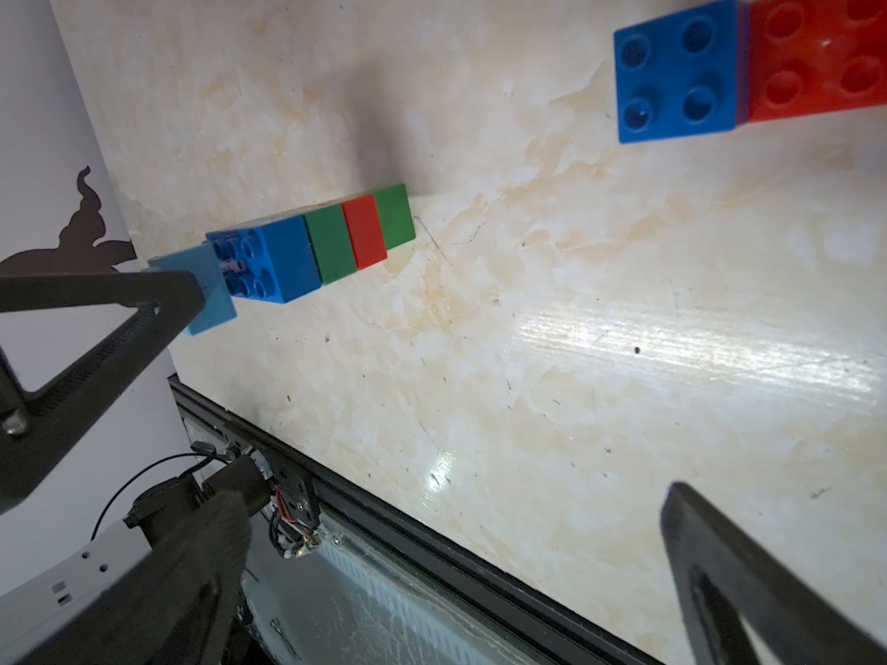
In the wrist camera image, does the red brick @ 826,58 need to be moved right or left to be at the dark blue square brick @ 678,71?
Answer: left
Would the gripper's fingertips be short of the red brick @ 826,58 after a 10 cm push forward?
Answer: no
